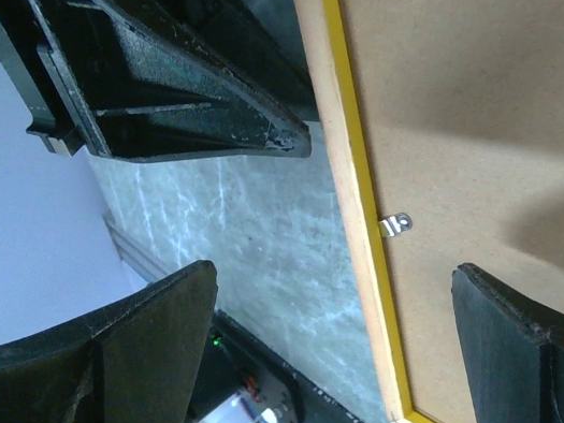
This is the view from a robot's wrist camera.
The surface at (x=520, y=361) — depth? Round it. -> around 8 cm
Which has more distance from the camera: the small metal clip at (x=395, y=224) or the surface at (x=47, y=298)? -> the surface at (x=47, y=298)
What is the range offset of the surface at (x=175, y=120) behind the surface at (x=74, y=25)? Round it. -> around 3 cm
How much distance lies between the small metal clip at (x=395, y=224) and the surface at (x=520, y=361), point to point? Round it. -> around 11 cm
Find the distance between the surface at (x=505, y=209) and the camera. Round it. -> around 15 cm
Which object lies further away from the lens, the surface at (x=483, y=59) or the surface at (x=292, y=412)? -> the surface at (x=292, y=412)
